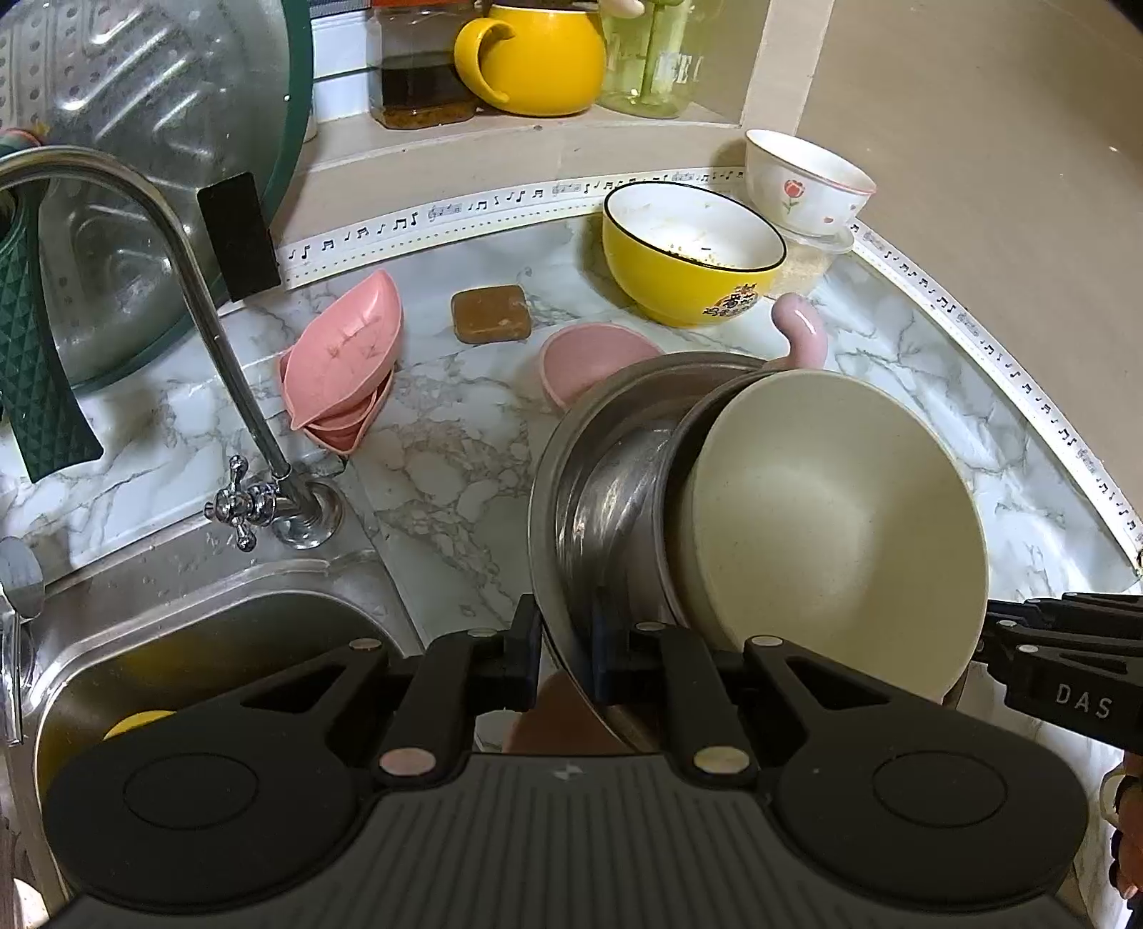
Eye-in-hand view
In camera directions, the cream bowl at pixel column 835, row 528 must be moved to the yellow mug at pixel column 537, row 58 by 11.5 cm left, 29.2 cm up and 10.1 cm forward.
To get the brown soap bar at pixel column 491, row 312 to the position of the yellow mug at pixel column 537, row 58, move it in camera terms 3.2 cm right, 16.4 cm up and 7.5 cm back.
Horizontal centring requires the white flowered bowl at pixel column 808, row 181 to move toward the left.
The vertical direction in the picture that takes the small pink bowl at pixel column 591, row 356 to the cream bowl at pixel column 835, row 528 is down.
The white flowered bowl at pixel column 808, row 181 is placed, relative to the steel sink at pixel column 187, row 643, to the right in this shot.
